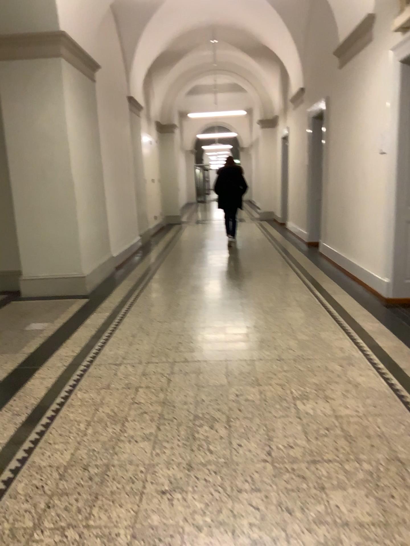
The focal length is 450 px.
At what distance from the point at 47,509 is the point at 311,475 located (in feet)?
3.89

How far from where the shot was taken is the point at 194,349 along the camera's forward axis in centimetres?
367

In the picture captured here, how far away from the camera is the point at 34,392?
304 centimetres

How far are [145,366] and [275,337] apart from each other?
120 centimetres

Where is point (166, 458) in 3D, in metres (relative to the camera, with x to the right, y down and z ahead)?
(-0.19, 0.96, 2.25)

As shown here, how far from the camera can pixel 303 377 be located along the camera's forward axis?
122 inches

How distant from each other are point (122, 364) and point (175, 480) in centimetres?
144

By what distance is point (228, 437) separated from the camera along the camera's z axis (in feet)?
7.94

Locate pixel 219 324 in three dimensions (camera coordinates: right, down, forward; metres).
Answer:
(0.15, 0.54, 4.28)

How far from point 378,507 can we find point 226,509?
0.63 metres

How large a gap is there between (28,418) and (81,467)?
0.67m

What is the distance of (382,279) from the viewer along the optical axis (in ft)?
16.1

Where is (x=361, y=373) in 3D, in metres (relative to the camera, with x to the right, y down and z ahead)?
(1.09, 0.74, 3.13)

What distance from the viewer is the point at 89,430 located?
8.32 feet

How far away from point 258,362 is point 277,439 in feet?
3.31

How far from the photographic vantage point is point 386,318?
427 centimetres

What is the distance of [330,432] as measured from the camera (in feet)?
7.95

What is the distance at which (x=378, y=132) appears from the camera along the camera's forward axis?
499 cm
